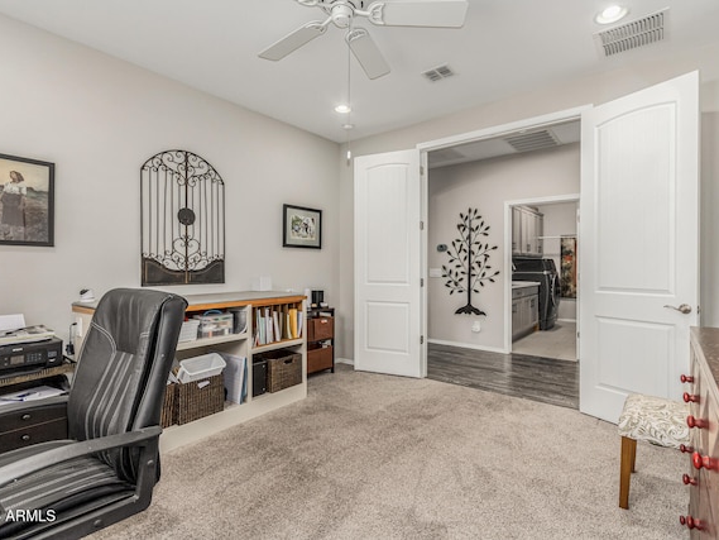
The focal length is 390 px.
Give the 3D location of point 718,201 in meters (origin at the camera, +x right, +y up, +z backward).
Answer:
(2.41, 0.46, -2.58)

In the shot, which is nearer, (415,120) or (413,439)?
(413,439)

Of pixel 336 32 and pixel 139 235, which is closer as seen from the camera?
pixel 336 32

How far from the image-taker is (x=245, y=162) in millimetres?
3827

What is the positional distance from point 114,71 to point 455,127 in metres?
2.93

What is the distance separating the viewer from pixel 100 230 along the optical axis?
9.41 ft

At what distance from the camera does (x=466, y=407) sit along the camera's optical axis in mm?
3156

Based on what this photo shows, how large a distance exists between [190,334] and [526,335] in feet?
17.5

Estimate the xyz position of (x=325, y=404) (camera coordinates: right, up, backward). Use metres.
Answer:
(-0.28, -1.12, -3.30)

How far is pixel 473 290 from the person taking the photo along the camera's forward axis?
217 inches

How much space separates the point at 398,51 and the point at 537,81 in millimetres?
1277

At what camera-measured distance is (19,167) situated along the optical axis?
2.48 meters

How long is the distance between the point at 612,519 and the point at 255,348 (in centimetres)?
242

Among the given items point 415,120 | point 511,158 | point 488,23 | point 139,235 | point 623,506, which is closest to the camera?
point 623,506

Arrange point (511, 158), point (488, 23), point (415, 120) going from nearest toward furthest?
point (488, 23)
point (415, 120)
point (511, 158)

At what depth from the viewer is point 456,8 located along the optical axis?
1.82 meters

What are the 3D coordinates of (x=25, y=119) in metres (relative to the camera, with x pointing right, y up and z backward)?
(-2.08, 0.94, -2.53)

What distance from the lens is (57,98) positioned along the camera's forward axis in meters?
2.65

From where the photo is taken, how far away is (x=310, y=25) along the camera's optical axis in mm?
2055

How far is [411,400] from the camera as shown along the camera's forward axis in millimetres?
3360

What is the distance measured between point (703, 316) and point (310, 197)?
3.65 meters

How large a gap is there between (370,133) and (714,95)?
303 centimetres

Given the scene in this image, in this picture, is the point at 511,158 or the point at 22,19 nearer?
the point at 22,19
